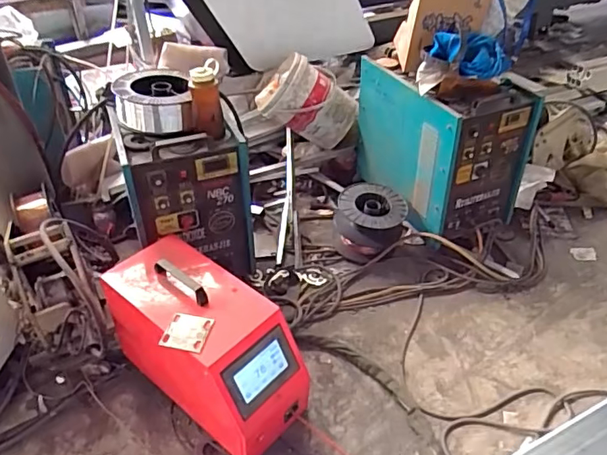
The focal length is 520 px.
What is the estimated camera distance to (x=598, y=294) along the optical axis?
1894mm

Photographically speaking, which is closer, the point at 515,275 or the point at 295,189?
the point at 515,275

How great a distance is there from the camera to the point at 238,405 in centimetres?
130.3

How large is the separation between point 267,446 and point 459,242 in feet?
3.501

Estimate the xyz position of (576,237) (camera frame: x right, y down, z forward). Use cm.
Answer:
(111.8, 3.9, 214.3)

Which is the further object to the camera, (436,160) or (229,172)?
(436,160)

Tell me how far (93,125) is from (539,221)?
2049 mm

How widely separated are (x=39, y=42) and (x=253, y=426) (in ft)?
5.982

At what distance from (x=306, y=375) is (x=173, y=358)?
1.273ft

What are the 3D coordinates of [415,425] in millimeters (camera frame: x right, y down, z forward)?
(317, 563, 1487)

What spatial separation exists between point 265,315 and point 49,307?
2.106ft

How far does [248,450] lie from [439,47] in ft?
4.364

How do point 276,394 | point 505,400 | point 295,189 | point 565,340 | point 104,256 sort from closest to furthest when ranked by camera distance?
point 276,394
point 505,400
point 565,340
point 104,256
point 295,189

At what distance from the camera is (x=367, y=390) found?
5.174 feet

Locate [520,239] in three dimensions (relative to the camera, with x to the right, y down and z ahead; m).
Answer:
(0.877, 0.049, 2.113)

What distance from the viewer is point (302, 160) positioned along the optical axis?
7.794ft

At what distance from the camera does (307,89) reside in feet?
7.110

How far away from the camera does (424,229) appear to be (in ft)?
6.451

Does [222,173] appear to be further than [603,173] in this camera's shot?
No

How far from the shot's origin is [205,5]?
8.313ft

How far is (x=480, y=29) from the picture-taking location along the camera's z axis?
176.2 cm

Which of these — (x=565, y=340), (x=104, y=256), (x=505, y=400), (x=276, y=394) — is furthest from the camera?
(x=104, y=256)

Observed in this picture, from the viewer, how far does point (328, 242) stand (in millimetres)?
2128
